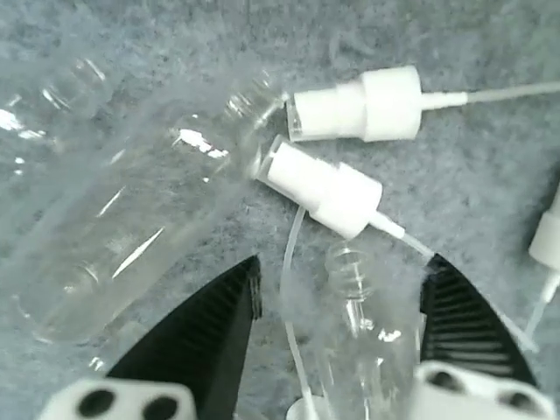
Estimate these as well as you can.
When point <128, 285> and point <213, 59> are compared by distance to the camera, the closer is point <213, 59>.
Between point <224, 48> and point <319, 344>, the one that comes first in depth is point <224, 48>.
Comparing point <385, 400> and point <429, 230>, the smaller distance from the camera belongs to point <429, 230>.
The distance of point <224, 48> from point <319, 344> is about 134 mm.
From where the picture was taken, point <116, 163> is about 153 mm away.
